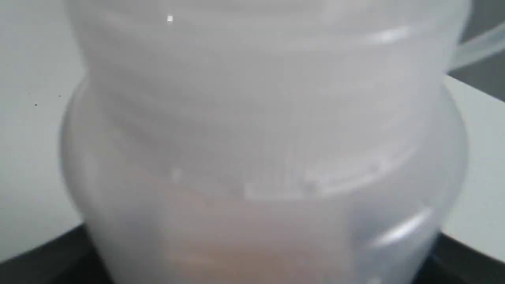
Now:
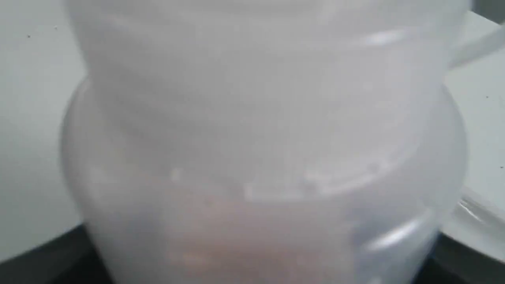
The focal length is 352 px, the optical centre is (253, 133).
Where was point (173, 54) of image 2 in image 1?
[169, 112]
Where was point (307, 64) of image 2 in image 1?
[286, 112]
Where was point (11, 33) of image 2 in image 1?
[23, 99]
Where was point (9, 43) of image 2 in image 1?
[22, 108]
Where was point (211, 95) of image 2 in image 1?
[204, 145]
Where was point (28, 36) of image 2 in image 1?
[39, 101]
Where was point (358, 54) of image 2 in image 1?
[330, 99]
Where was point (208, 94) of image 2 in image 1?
[202, 145]
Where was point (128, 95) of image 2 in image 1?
[131, 150]
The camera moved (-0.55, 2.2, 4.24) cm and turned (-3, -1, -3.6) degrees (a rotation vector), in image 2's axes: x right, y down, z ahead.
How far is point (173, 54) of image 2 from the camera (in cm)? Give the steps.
Match in image 1: (169, 112)
Lens distortion: small
Corrected for the turn = (169, 112) rotated by (3, 1, 3.6) degrees = (177, 89)
Shift in y = 89 - 54 = 35 px
Pixels from centre = 89 - 133 = -44 px
Depth = (focal length × move down - pixels from centre × move ahead) / shift = (352 × 2.2 - (-44) × 4.24) / 35 = (774.4 - (-186.56)) / 35 = 960.96 / 35 = 27.5 cm
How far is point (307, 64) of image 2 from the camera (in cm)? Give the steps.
Match in image 1: (286, 112)
Lens distortion: small
Corrected for the turn = (286, 112) rotated by (3, 1, 3.6) degrees = (294, 96)
Shift in y = 96 - 64 = 32 px
Pixels from centre = 96 - 133 = -37 px
Depth = (focal length × move down - pixels from centre × move ahead) / shift = (352 × 2.2 - (-37) × 4.24) / 32 = (774.4 - (-156.88)) / 32 = 931.28 / 32 = 29.1 cm
